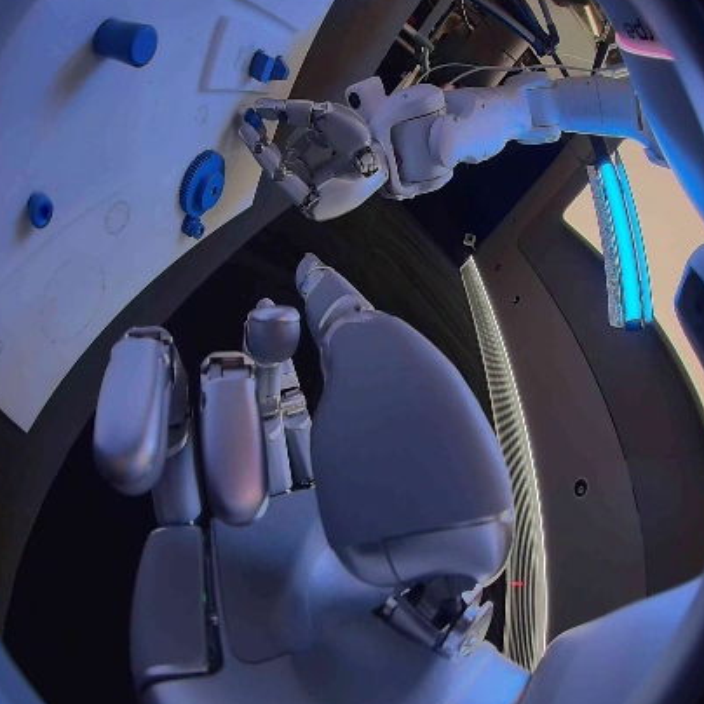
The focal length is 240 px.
Weighing the gear @ (201,185) against the surface at (394,274) for camera distance, the nearer is the gear @ (201,185).
Depth comparison of the surface at (408,300) and the surface at (471,377): the farther is the surface at (471,377).
As the crow flies, the surface at (434,284) to the gear @ (201,185) is 2.11 m.
The surface at (166,276) and the surface at (241,234) are 0.20 m apart.
The distance between the lens and the surface at (166,276) is 0.22 m.
In this image, the depth of the surface at (434,284) is roughly 2.05 m.
